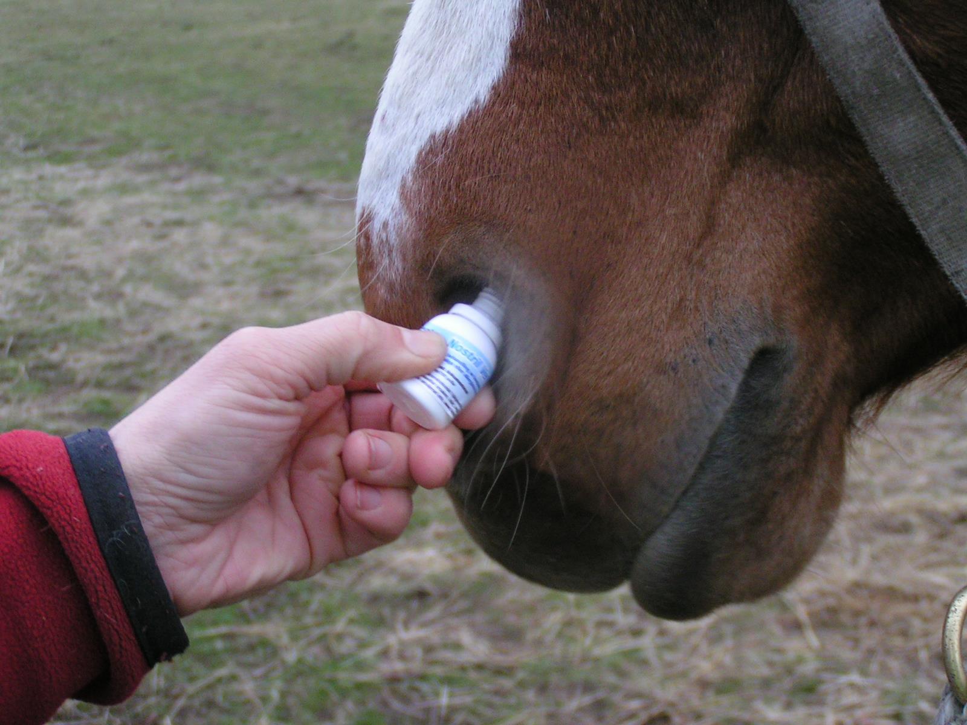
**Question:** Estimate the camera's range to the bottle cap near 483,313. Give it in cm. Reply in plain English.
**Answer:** Somewhere near 48.0 cm.

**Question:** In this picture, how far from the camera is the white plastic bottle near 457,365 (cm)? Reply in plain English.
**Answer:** The camera is 47.5 cm from the white plastic bottle near 457,365.

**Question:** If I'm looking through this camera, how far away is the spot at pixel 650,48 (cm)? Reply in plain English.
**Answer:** Somewhere near 47.3 cm.

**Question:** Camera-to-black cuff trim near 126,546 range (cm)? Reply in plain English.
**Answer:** The depth is 48.0 cm.

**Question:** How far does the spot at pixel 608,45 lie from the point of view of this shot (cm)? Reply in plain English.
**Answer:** I'd estimate 47.4 cm.

